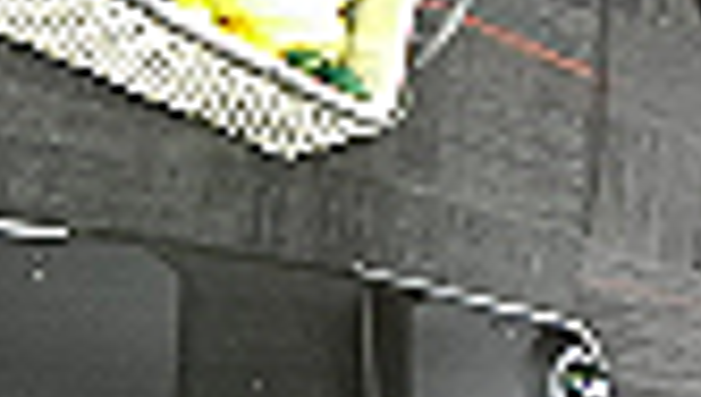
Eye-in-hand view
Quick one: depth of point (206, 114)? Measure in m.
Answer:
0.757
Tell me the distance from the viewpoint to point (519, 71). Measure in m.
Answer:
1.086
Determine whether point (679, 63) is positioned at a distance of less than 0.6 m from the camera. Reply YES or NO.
Answer:
NO
